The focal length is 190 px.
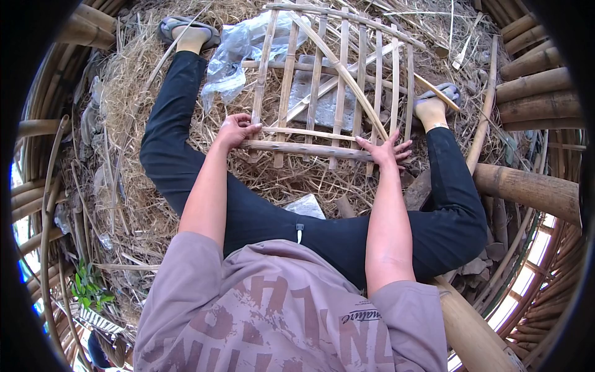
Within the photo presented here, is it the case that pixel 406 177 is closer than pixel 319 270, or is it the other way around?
pixel 319 270

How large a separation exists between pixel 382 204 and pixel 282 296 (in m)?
0.255

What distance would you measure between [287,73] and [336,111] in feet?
0.549

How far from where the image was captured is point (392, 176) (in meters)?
0.395

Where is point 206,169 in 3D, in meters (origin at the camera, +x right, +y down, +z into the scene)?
(-0.196, -0.046, 0.350)

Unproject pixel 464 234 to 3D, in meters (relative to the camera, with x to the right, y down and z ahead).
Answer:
(0.336, 0.087, 0.280)

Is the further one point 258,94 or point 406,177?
point 406,177

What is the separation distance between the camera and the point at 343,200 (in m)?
0.546

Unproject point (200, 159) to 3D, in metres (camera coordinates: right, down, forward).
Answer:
(-0.236, -0.076, 0.394)

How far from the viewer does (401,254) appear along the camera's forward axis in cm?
27.8

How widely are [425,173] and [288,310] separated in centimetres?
57.2

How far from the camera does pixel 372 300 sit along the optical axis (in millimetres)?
243

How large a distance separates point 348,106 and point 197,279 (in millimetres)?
528

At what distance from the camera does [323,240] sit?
389 mm

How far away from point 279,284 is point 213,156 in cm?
29.2

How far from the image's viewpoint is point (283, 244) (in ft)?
1.116

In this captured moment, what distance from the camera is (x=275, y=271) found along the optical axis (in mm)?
271

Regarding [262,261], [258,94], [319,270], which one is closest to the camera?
[262,261]

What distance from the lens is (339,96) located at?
1.508 ft

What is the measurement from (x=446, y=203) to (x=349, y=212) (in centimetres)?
28.3

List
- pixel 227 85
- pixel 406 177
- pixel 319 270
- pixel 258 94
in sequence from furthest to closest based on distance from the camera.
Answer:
pixel 406 177, pixel 227 85, pixel 258 94, pixel 319 270

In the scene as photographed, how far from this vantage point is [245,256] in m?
0.327
